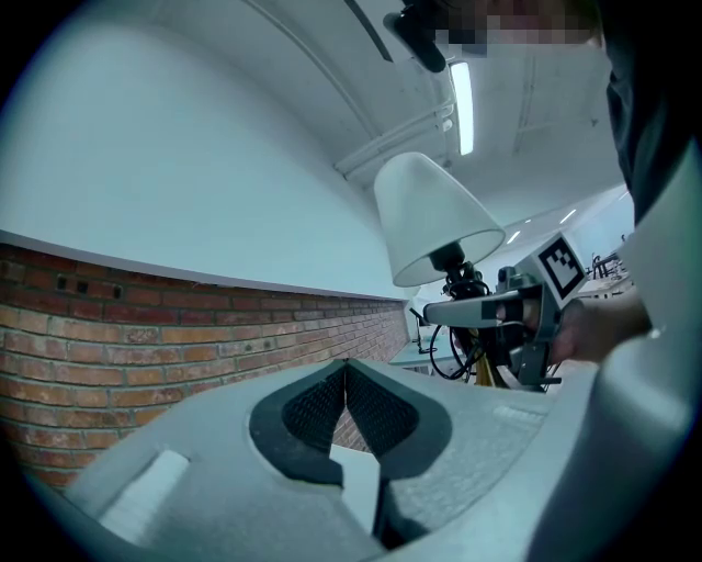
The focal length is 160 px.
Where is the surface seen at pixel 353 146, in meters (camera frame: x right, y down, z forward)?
(0.057, -1.554, 1.634)

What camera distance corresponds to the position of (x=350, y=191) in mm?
1733

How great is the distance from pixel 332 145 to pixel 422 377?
218.8cm

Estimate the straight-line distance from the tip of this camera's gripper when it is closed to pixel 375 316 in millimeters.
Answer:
1581

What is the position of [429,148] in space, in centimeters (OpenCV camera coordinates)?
(104.2, -169.1, 169.1)

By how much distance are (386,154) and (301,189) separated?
46.30 inches

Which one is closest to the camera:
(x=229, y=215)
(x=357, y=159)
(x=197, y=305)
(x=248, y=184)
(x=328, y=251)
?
(x=197, y=305)

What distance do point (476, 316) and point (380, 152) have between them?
1.961 m

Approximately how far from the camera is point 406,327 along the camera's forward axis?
2.593 m

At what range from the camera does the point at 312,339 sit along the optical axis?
0.845 m

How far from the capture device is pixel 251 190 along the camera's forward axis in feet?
1.974

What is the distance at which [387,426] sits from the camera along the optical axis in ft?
0.216

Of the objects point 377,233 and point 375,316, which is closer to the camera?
point 375,316

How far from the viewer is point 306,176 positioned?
1.025m

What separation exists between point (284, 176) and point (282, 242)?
0.451 m

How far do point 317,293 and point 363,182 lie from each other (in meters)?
2.014

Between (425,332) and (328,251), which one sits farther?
(425,332)

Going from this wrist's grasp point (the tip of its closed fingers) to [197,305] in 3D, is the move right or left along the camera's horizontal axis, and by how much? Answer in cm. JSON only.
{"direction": "left", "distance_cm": 51.5}

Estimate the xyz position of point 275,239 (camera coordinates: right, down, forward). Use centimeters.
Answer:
(-30.9, -16.7, 65.8)

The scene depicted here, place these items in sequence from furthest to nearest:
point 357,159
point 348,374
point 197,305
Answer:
point 357,159, point 197,305, point 348,374

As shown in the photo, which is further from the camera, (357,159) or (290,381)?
(357,159)

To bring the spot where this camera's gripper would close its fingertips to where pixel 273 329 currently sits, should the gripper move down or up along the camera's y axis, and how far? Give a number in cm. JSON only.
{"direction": "down", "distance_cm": 16.9}

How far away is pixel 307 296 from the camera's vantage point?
3.003 ft

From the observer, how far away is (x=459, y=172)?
2.489 metres

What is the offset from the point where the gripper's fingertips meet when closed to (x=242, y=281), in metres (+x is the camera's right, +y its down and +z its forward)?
(-0.367, -0.045, 0.396)

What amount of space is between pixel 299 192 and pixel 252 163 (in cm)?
32.5

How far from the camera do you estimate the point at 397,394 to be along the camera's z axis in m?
0.066
